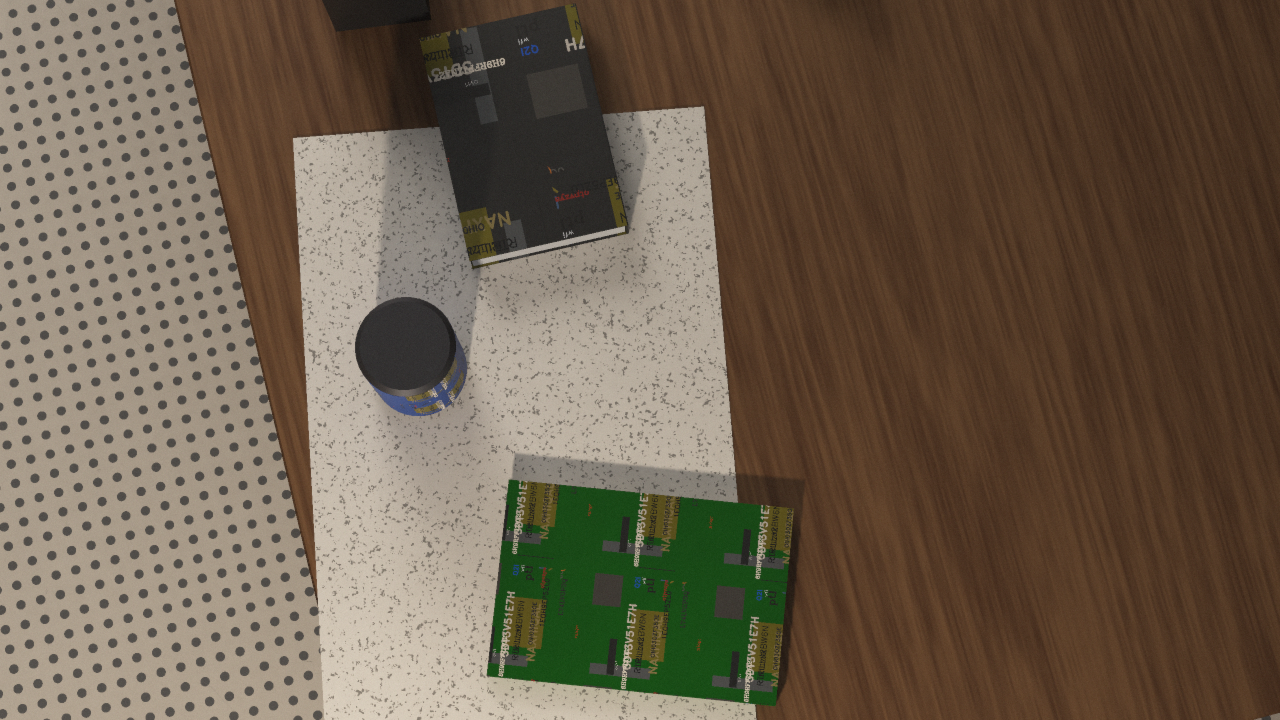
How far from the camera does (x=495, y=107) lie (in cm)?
176.5

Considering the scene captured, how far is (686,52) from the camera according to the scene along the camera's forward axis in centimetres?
180.4

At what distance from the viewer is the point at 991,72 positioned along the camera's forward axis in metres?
1.800

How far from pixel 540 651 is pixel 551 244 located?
315mm

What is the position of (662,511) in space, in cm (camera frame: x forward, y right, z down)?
(173.0, 1.7, 11.6)

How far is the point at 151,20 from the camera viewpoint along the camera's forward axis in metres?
2.477

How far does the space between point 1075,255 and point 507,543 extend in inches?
19.58

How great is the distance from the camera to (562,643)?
171.4 cm

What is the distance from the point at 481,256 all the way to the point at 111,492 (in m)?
0.809

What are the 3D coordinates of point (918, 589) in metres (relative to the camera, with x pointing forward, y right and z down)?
(1.732, 0.213, 0.176)

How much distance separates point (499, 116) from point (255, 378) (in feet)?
2.437

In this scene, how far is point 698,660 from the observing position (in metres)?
1.711

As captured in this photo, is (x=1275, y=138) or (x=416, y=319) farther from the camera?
(x=1275, y=138)

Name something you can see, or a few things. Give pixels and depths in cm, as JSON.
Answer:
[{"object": "can", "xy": [411, 356], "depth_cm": 165.1}]

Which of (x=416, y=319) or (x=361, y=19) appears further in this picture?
(x=361, y=19)

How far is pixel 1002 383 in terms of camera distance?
69.21 inches

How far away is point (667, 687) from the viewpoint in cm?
170.8
